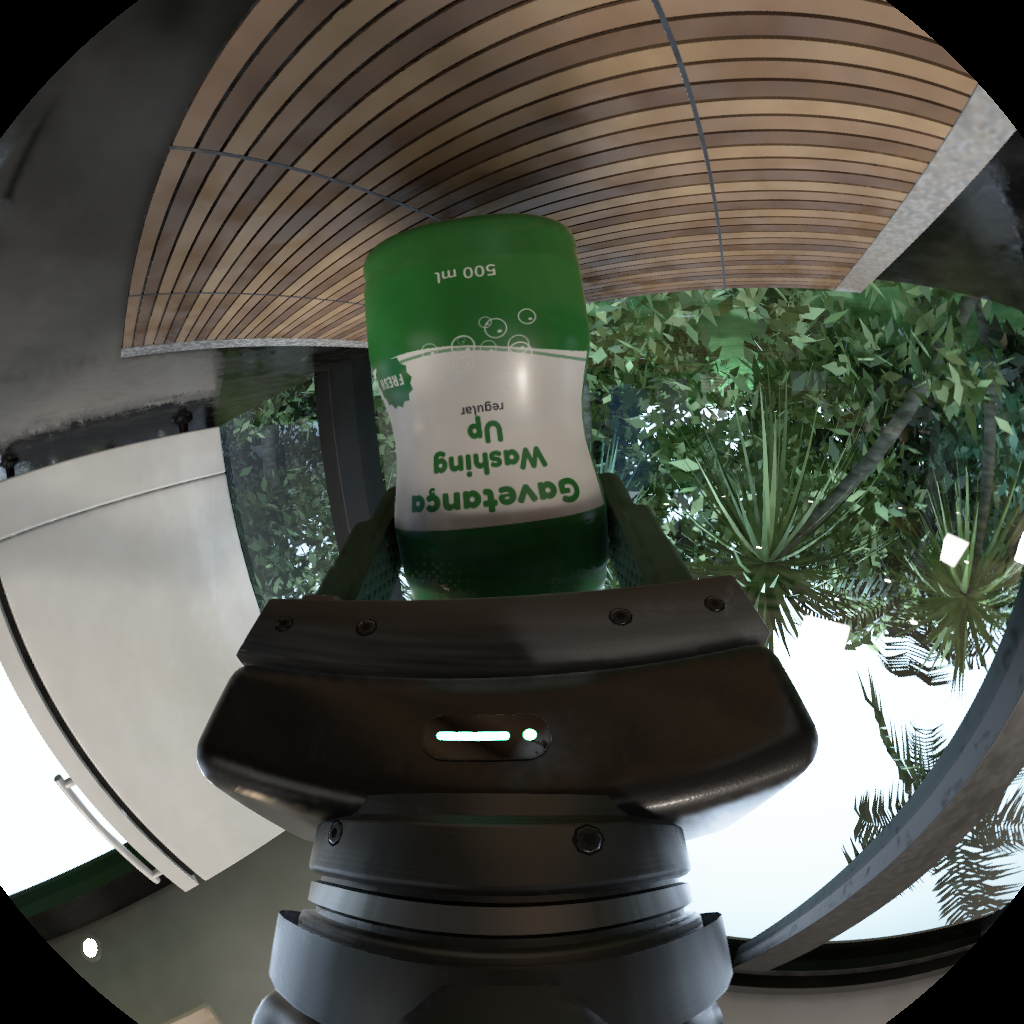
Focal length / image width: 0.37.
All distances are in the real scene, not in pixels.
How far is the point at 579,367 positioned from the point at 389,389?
61mm

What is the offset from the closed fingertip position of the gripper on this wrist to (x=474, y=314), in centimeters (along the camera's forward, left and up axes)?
(-6.3, 0.7, 5.2)

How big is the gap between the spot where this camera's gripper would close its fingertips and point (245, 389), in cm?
46.0

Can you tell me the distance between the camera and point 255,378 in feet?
1.192

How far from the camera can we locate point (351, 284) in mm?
175

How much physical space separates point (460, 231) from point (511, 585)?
114mm

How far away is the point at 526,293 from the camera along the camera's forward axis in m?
0.100

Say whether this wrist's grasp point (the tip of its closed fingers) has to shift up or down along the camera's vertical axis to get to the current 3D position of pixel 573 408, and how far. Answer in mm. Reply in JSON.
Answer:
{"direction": "up", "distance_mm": 27}

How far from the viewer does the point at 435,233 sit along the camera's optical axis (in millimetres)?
95

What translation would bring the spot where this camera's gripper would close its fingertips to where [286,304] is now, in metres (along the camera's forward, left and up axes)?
(0.014, 0.131, 0.119)

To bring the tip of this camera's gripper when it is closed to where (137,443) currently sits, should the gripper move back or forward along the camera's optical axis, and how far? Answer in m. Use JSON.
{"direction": "forward", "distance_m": 0.212}

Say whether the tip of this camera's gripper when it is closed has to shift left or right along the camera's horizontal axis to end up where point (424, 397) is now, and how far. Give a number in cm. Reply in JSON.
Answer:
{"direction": "left", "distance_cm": 2.2}

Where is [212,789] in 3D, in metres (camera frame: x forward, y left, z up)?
(0.434, 0.580, -0.537)

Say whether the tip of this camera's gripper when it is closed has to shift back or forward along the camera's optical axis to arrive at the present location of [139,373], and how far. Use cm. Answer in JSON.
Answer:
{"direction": "forward", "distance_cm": 3.2}

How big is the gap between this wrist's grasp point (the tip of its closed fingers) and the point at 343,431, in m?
0.472

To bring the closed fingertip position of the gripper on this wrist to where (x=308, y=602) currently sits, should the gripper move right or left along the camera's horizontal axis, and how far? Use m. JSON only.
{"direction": "left", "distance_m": 0.043}

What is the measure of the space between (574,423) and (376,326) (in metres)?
0.071

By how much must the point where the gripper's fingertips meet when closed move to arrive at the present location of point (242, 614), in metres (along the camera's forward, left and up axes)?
(0.383, 0.477, -0.188)

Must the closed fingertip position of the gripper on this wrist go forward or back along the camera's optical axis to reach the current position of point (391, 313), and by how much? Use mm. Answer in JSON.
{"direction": "back", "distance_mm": 60}

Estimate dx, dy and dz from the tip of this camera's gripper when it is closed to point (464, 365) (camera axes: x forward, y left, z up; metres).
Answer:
(-0.058, 0.010, 0.037)
